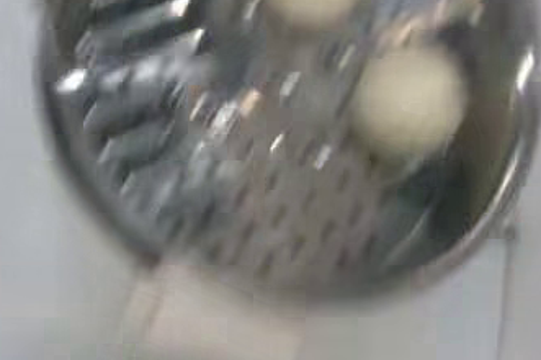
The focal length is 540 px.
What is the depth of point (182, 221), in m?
0.324
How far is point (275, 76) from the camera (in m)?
0.346
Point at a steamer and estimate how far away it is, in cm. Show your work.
Position in the image: (170, 164)
Edge pixels: (51, 126), (536, 126)
Apparent size = 536 - 51 = 485 px
Real size: about 28.0 cm
Distance = focal length * real size / apparent size = 540 * 28.0 / 485 = 31.2 cm
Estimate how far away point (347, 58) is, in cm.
35.2
